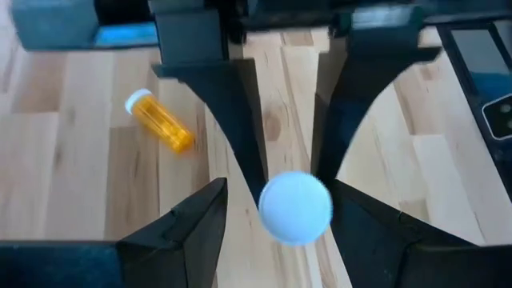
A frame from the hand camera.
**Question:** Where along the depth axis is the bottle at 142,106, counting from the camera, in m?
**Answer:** Somewhere near 0.226 m.

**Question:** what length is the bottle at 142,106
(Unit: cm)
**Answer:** I'd put the bottle at 142,106 at 6.5 cm.

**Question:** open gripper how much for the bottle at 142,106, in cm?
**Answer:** That'd be about 2.3 cm.

